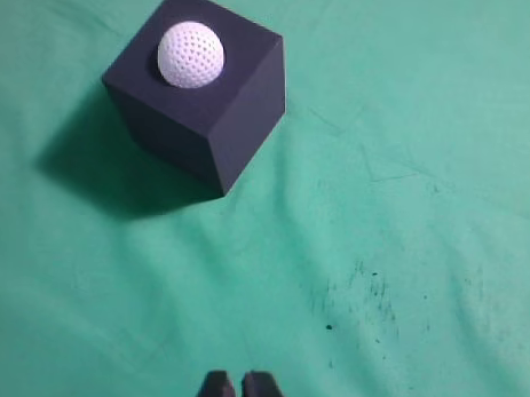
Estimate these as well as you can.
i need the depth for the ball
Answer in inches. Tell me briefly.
Looks like 13.0 inches.
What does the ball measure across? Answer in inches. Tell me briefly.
Somewhere near 1.5 inches.
